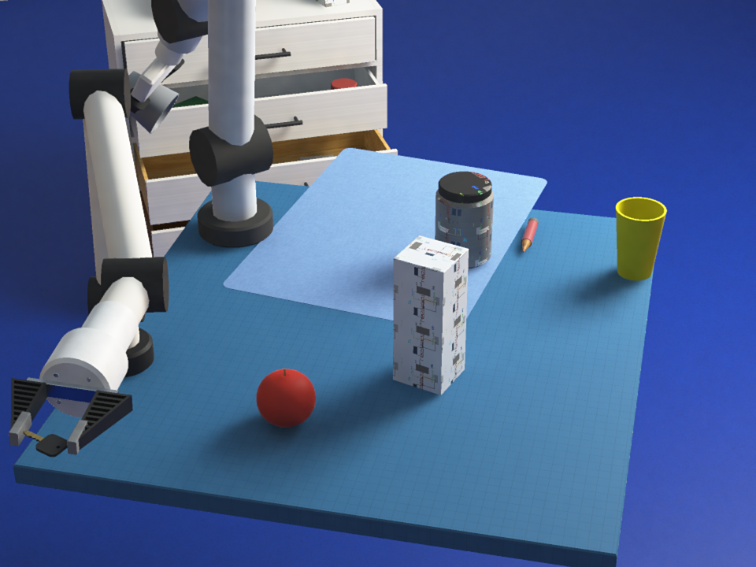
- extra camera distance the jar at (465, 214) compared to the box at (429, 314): 0.3 metres
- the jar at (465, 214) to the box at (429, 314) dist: 0.3 metres
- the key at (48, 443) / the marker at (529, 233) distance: 1.0 metres
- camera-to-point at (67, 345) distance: 1.4 metres
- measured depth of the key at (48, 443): 1.4 metres
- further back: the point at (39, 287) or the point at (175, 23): the point at (39, 287)
